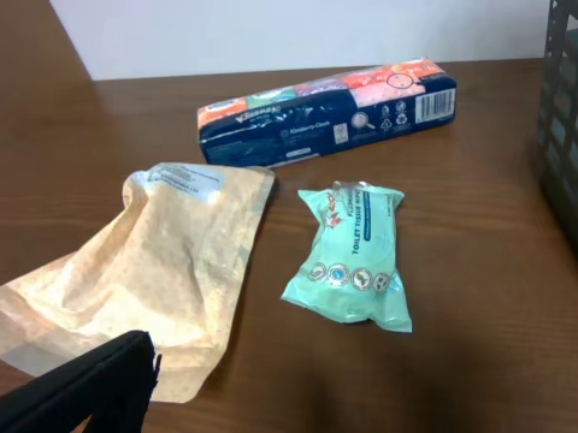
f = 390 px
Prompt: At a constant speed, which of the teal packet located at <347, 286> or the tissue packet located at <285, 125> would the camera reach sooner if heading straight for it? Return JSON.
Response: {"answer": "the teal packet"}

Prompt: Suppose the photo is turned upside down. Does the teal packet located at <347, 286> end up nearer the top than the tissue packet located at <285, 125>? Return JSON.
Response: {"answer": "yes"}

